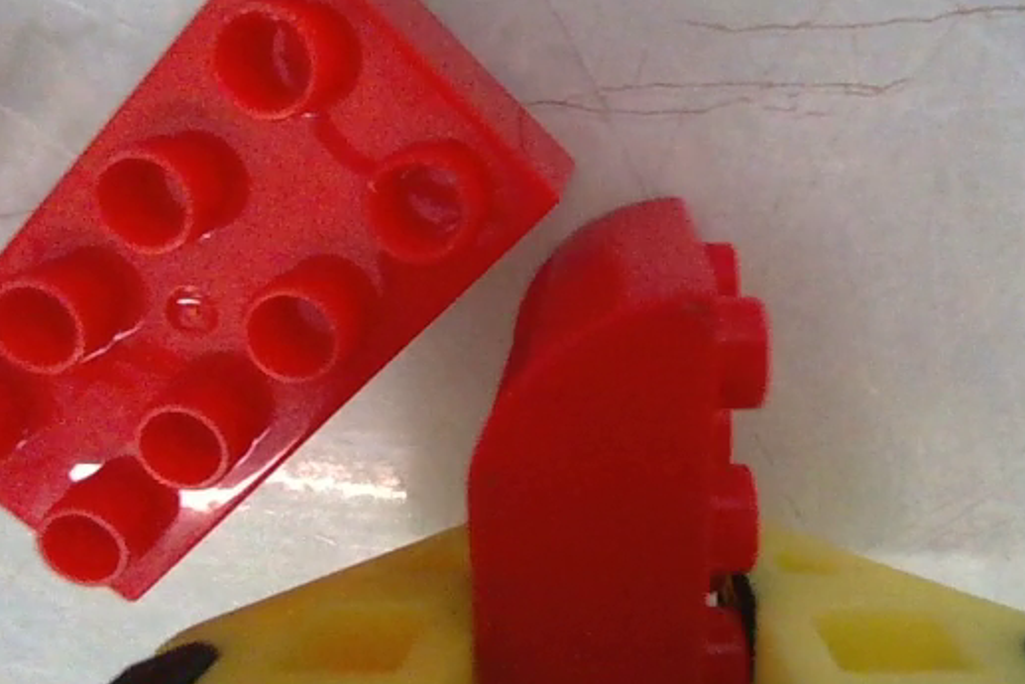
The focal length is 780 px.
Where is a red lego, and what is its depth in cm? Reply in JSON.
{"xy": [318, 167], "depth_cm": 6.5}
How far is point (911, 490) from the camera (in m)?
0.10
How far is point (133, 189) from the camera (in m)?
0.07
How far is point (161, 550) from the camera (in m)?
0.08
